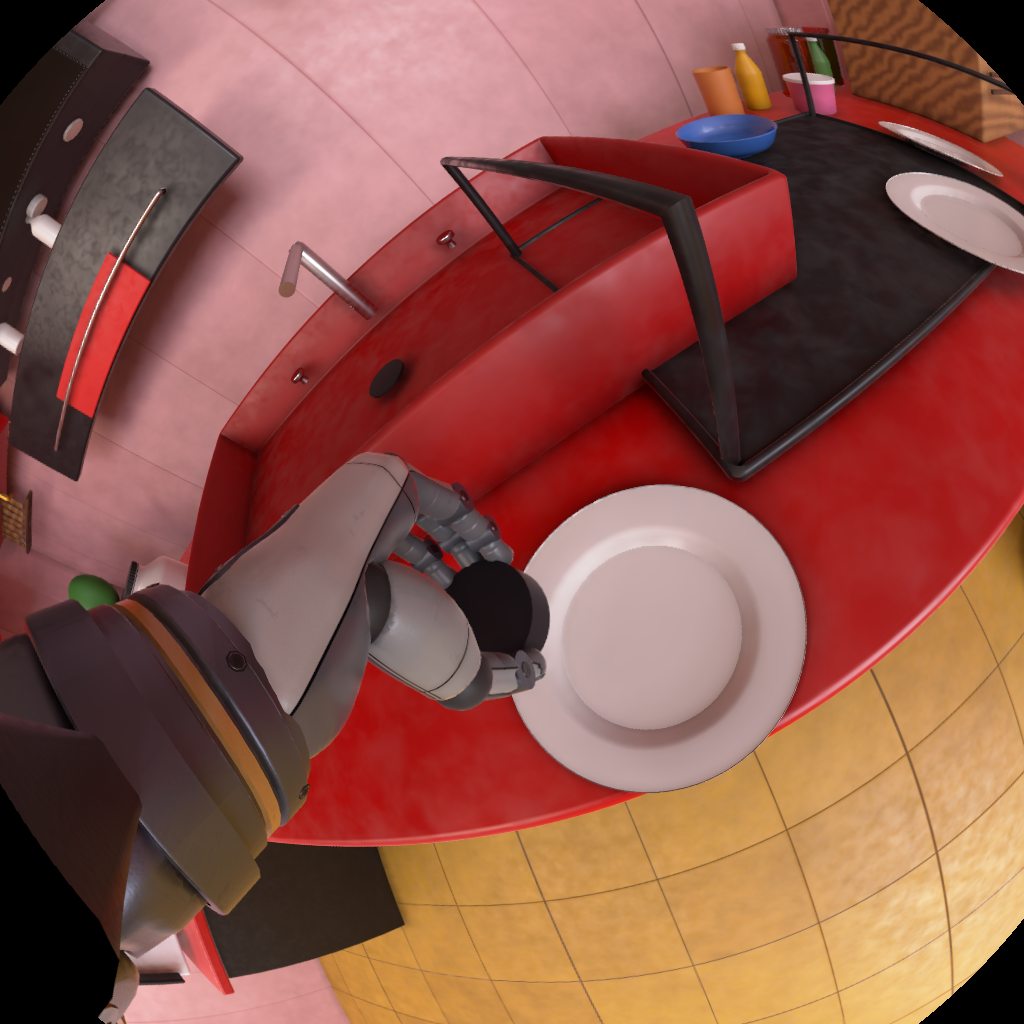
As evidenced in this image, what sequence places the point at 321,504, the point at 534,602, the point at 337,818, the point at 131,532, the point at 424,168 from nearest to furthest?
the point at 321,504 < the point at 534,602 < the point at 337,818 < the point at 424,168 < the point at 131,532

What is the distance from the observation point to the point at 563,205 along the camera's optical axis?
1.772 ft

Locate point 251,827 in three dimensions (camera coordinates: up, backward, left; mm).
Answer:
(-52, -40, 43)

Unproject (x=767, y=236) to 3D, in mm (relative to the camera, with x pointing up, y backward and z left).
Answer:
(237, -230, -220)

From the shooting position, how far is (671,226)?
11.0cm

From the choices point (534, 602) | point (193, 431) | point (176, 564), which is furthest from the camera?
point (193, 431)

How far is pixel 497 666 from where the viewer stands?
0.429 feet

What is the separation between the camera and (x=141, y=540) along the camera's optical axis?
142.8 cm

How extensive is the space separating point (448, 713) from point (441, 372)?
40.7 cm

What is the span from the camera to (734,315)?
0.295 metres

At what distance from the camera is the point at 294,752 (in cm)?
5.4

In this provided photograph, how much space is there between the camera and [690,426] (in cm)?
28.1

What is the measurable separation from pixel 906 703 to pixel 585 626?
1.143 m

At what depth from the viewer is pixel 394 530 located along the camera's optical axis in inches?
4.46

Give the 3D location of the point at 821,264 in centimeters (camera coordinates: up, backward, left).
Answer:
(25.4, -25.8, -31.8)

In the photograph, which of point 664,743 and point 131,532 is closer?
point 664,743

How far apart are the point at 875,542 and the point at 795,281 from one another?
263 millimetres

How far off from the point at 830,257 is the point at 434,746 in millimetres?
629

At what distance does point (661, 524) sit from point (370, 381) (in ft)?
1.740

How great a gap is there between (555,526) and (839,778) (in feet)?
3.713

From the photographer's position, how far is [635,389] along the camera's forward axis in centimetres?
33.9

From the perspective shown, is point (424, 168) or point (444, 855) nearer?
point (424, 168)

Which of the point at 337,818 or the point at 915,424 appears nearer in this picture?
the point at 915,424
